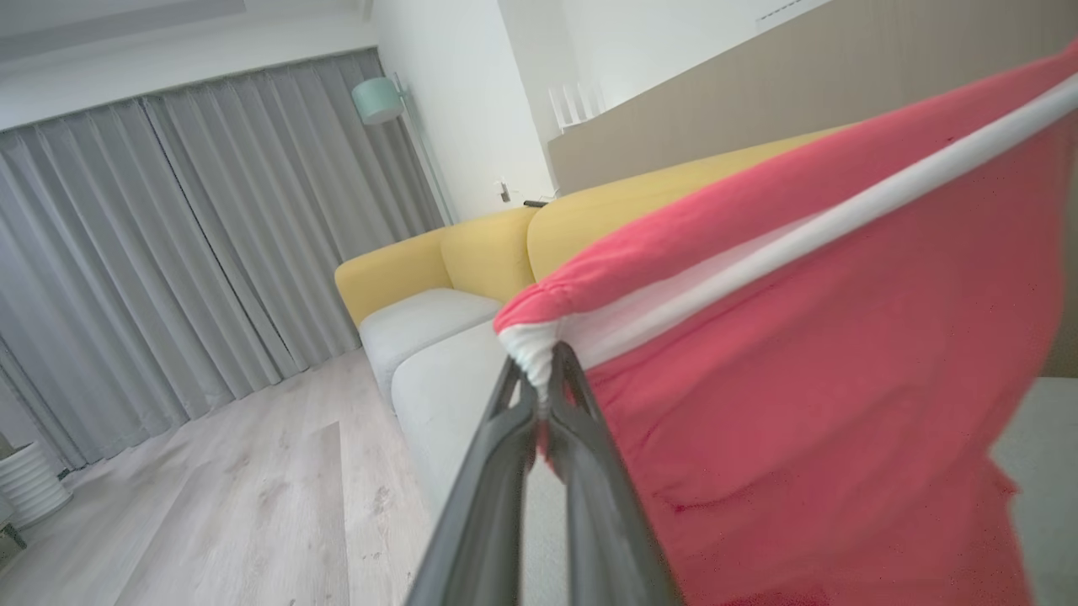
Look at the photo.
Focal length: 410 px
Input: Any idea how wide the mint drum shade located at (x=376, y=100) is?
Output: From the image, the width of the mint drum shade located at (x=376, y=100) is estimated at 0.29 metres.
